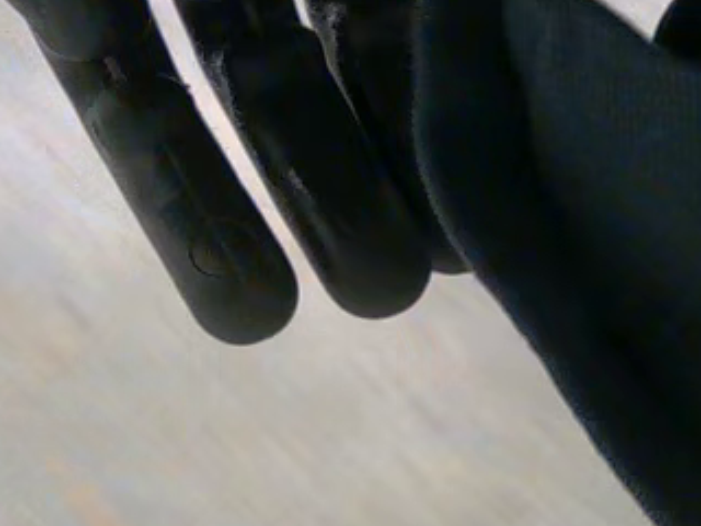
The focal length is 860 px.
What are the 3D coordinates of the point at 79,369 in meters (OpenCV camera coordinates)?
(-0.200, 0.080, 0.669)

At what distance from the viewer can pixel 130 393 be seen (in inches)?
25.59

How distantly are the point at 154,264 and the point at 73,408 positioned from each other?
0.403 feet

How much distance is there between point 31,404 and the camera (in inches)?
26.25

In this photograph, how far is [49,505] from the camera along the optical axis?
2.068 ft

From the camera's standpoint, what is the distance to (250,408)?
62.2cm

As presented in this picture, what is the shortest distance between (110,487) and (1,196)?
274 millimetres

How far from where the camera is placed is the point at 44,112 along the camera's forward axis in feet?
2.55

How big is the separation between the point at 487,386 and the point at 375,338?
0.292 feet

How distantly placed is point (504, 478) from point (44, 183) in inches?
17.66

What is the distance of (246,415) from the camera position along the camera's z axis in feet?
2.04

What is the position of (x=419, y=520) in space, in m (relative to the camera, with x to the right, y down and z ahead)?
(0.046, 0.171, 0.560)

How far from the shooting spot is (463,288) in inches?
24.42

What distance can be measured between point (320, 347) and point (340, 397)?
0.136 ft

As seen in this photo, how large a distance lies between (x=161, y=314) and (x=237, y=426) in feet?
0.36

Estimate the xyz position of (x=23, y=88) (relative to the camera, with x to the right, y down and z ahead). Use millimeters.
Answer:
(-279, -149, 796)

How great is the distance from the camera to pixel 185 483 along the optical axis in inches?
24.08

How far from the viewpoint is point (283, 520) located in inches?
22.95
